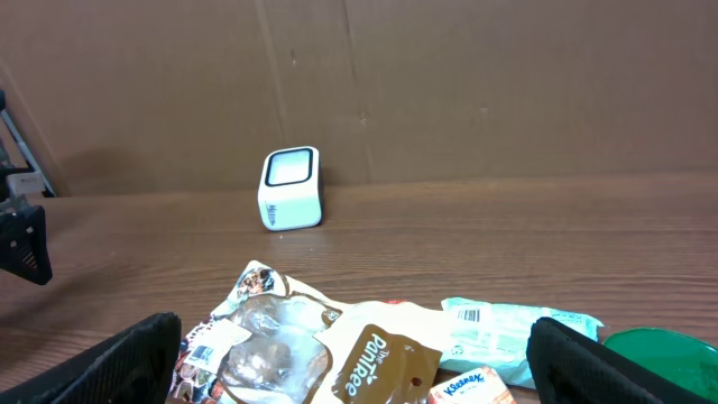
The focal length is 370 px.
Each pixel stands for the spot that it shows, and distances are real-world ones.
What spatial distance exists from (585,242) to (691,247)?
96 mm

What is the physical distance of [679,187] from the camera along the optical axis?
482 millimetres

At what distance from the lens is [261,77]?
622mm

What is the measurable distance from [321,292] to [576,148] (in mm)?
433

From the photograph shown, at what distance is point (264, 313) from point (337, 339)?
0.09 metres

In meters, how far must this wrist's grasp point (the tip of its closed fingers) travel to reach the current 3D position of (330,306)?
0.28

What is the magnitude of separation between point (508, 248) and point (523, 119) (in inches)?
8.99

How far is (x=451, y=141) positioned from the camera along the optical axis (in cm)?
58.7

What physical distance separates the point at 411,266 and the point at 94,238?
1.810 ft

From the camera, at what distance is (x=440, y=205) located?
21.21 inches

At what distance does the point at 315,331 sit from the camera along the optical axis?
13.06 inches

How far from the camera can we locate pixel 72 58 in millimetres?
713

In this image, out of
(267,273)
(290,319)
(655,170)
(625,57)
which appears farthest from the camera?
(655,170)

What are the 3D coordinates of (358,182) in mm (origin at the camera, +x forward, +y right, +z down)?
(663, 4, -33)

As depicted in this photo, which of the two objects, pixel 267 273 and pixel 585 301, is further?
pixel 267 273

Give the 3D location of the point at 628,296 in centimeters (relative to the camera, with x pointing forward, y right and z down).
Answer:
(32.9, 24.9, 8.8)

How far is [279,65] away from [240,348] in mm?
461

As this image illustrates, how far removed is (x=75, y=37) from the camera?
2.259ft

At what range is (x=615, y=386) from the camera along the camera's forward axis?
0.06 metres

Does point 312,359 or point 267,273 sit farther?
point 267,273

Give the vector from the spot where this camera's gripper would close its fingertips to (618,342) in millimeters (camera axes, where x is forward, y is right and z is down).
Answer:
(100, 142, 42)

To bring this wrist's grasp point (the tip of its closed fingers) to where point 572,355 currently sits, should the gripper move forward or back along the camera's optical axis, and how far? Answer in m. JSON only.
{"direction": "back", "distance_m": 0.019}

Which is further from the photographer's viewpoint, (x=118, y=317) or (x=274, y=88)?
(x=274, y=88)

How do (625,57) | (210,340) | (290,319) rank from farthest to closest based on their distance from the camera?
(625,57)
(290,319)
(210,340)

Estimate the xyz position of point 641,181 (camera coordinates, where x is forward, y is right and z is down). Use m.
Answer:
(0.513, 0.406, -0.027)

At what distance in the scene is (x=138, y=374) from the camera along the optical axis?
79 mm

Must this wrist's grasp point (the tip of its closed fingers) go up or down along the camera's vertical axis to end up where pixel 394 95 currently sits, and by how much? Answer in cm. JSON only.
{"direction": "up", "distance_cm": 20.1}
